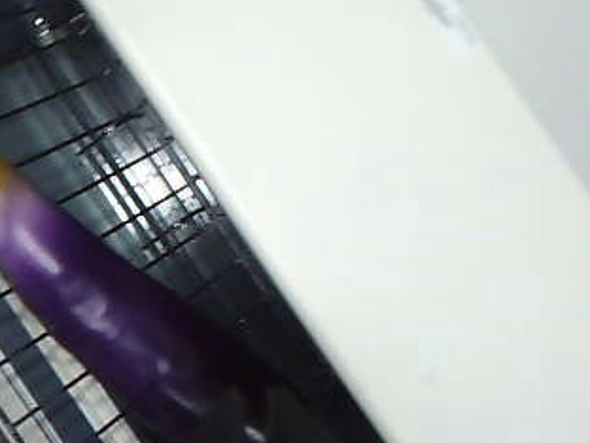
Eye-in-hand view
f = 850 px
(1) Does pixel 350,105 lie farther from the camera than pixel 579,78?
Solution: No.
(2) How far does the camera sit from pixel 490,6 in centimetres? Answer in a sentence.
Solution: It's 67.5 centimetres away.
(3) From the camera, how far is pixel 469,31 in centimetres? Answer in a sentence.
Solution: It's about 41.3 centimetres away.
